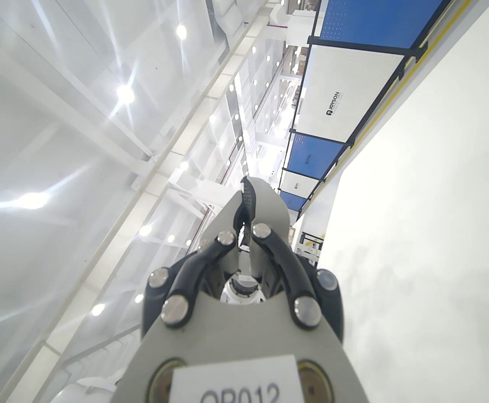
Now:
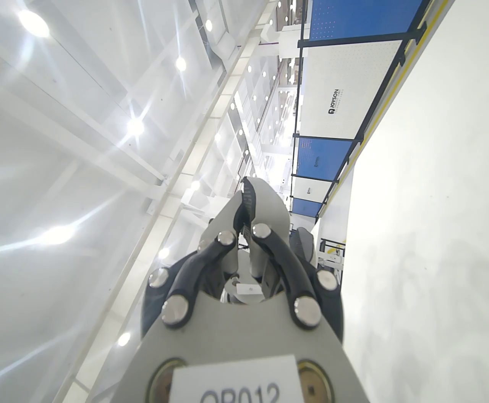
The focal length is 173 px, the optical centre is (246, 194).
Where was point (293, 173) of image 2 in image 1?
[284, 167]
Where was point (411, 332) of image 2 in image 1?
[361, 304]
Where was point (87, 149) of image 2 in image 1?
[69, 111]
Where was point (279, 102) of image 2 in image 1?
[279, 91]
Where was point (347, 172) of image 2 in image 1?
[334, 172]
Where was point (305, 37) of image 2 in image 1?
[315, 34]
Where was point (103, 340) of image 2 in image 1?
[77, 309]
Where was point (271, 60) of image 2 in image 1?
[277, 44]
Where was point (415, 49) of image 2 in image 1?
[413, 66]
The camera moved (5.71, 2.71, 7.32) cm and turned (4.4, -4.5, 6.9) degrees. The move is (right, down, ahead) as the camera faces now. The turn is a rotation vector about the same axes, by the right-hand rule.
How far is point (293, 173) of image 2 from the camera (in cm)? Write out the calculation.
In image 1: (284, 167)
Lens distortion: small
Corrected for the turn = (284, 167) rotated by (-4.4, 4.5, -6.9) degrees = (295, 175)
Parallax in x = 295 - 293 = 2 px, too small to triangulate
Estimated depth: about 392.1 cm
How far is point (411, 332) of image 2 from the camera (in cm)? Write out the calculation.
In image 1: (361, 304)
Lens distortion: small
Corrected for the turn = (361, 304) rotated by (-4.4, 4.5, -6.9) degrees = (404, 314)
Parallax in y = 314 - 332 = -18 px
Pixels from centre = 314 - 194 = 120 px
Depth = (focal length * move down - pixels from centre * move ahead) / parallax = (173 * 2.71 - 120 * 7.32) / (-18) = (468.83 - 878.4) / (-18) = -409.57 / (-18) = 22.8 cm
